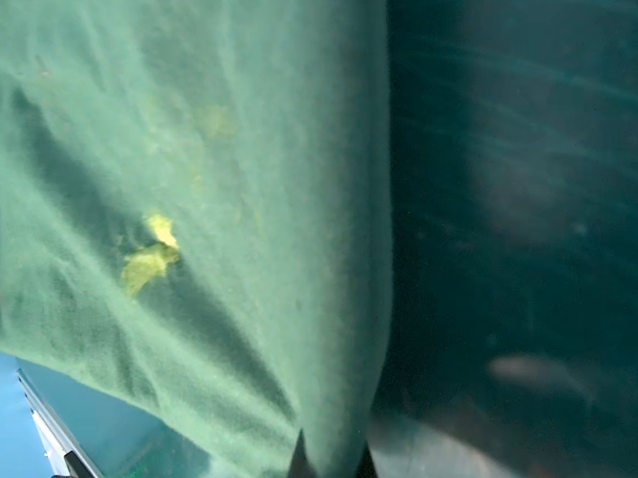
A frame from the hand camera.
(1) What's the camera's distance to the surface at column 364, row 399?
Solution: About 84mm.
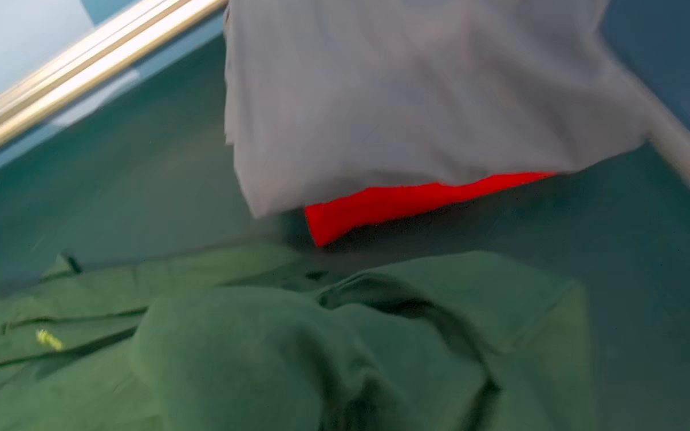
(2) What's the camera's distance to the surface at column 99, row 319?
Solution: About 331mm.
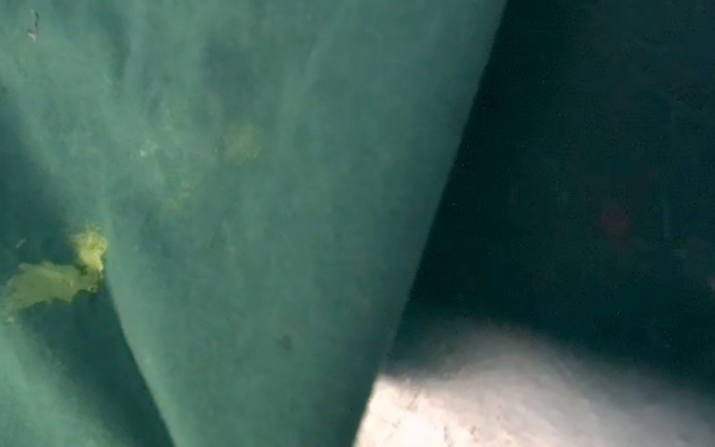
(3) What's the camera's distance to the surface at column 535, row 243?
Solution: About 134mm.
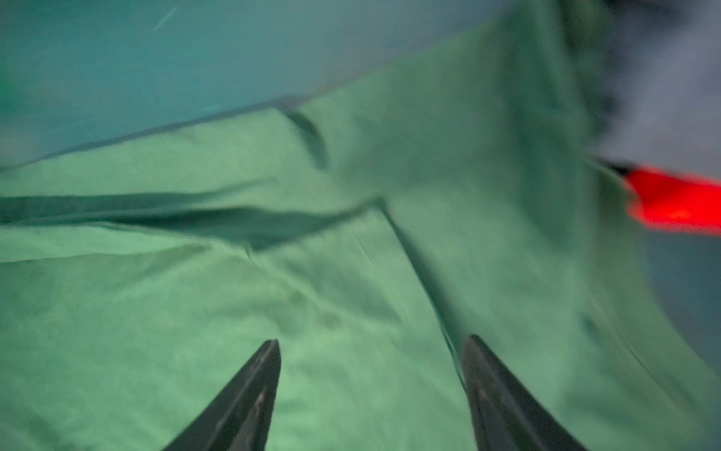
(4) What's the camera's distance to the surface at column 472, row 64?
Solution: About 160mm.
